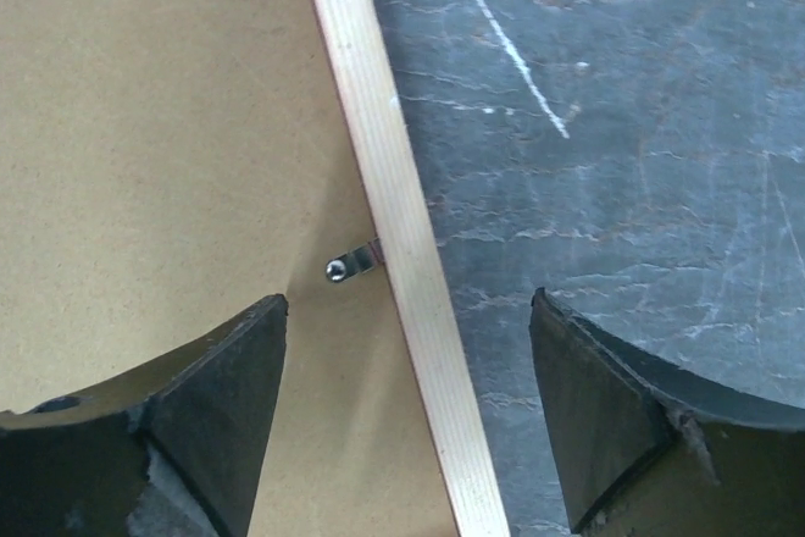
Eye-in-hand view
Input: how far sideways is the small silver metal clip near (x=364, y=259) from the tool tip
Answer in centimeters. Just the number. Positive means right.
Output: -1.4
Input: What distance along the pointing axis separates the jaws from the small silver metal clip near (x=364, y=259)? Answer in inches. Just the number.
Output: 0.8
